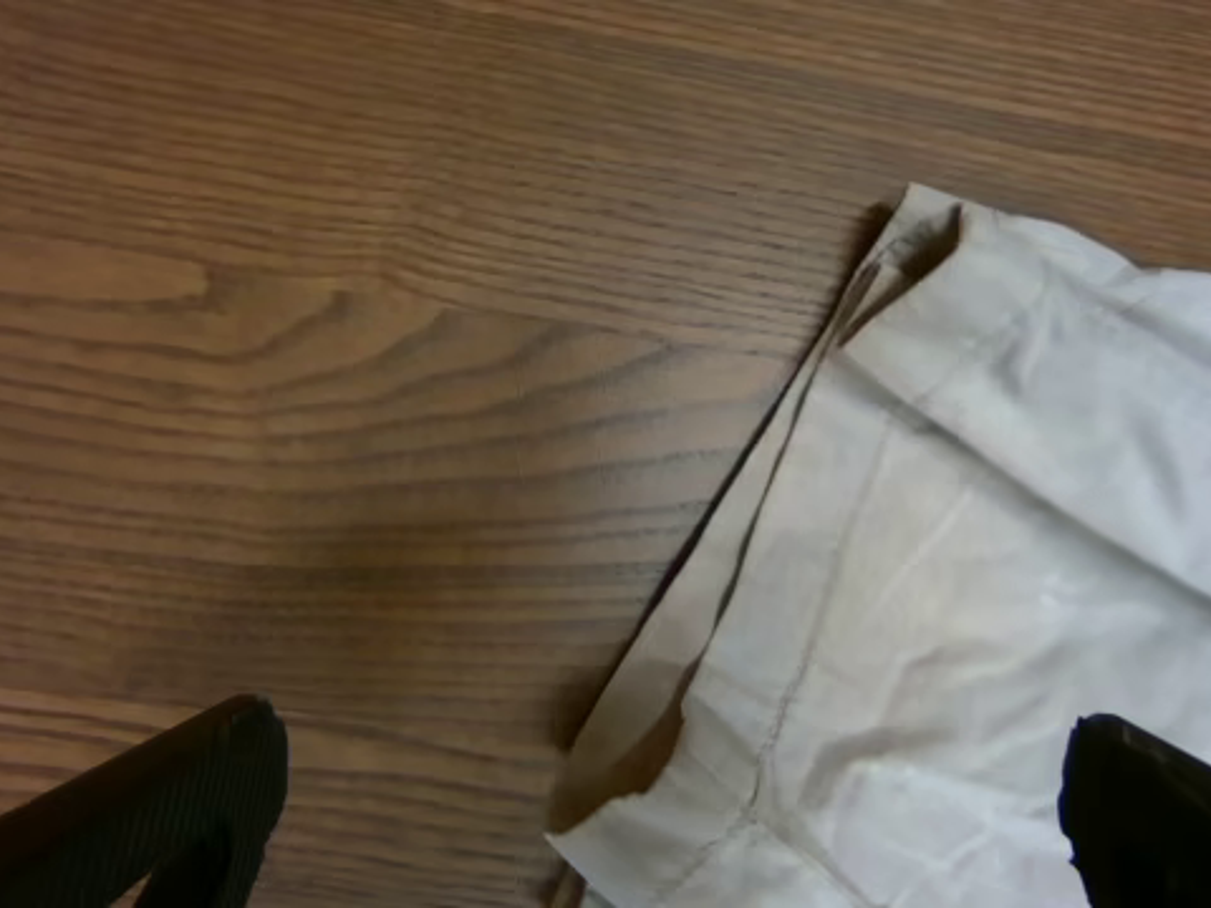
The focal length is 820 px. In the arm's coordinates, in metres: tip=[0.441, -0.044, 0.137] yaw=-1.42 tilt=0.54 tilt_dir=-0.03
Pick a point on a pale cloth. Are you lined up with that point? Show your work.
Pale cloth: at (1106, 495)
Where the gripper would land: (620, 611)
Error right in the image ≈ 0.150 m
Error up in the image ≈ 0.036 m
Image right, in the arm's axes = (cos(yaw), sin(yaw)) = (cos(-1.42), sin(-1.42)) = (0.150, -0.989)
Image up, in the arm's axes = (-sin(yaw), cos(yaw)) = (0.989, 0.150)
Move = error right · image right + error up · image up = 0.150 · (0.150, -0.989) + 0.036 · (0.989, 0.150) = (0.058, -0.143) m
New position = tip + move = (0.441, -0.044) + (0.058, -0.143) = (0.499, -0.187) m
Length of the move = √(0.058² + (-0.143)²) = 0.154 m
Lined up (within 0.02 m)? 0.154 ≥ 0.02, so no
